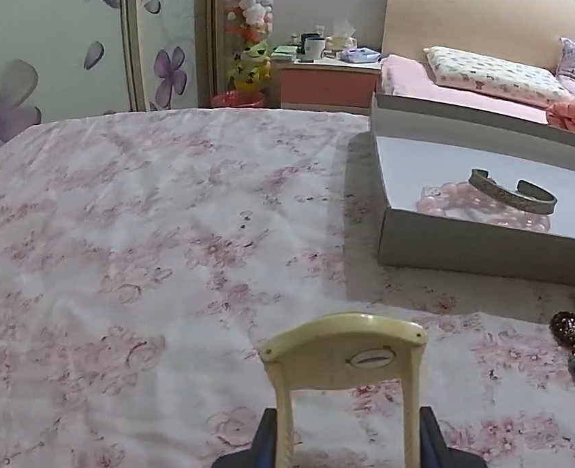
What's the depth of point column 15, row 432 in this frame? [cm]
13.9 centimetres
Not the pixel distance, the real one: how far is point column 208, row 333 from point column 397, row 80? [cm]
170.3 centimetres
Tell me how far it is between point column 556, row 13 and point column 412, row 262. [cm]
231.7 centimetres
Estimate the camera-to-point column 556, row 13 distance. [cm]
167.4 centimetres
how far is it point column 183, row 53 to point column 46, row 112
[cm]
98.1 centimetres
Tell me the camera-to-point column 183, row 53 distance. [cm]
181.5 centimetres
